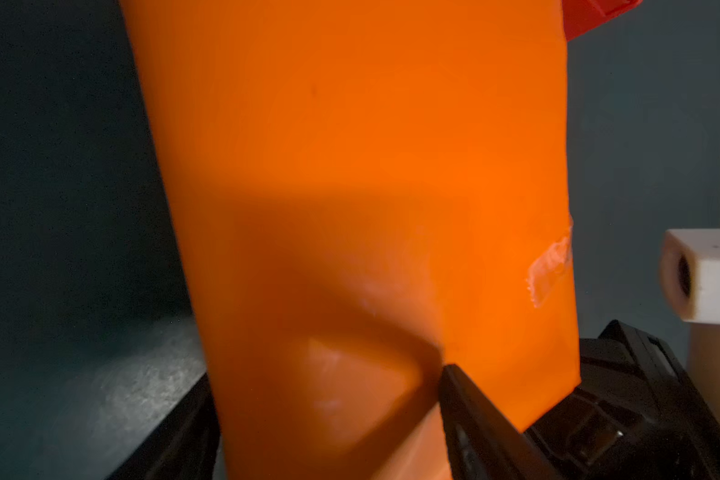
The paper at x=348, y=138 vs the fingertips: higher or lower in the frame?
higher
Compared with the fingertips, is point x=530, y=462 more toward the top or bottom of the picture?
bottom
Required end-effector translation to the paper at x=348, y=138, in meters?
0.005 m right, 0.071 m up and 0.005 m forward
